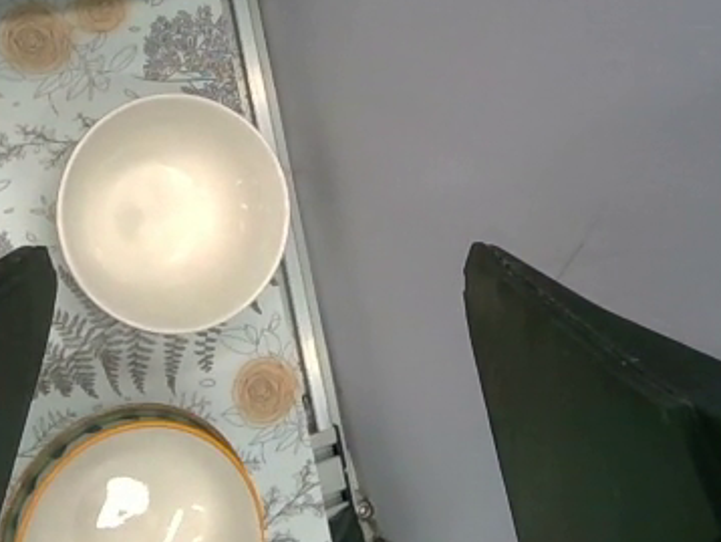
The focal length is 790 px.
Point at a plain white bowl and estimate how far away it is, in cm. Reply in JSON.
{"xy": [172, 196], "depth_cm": 44.5}
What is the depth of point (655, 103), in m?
0.263
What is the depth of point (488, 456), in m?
0.385
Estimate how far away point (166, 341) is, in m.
0.441
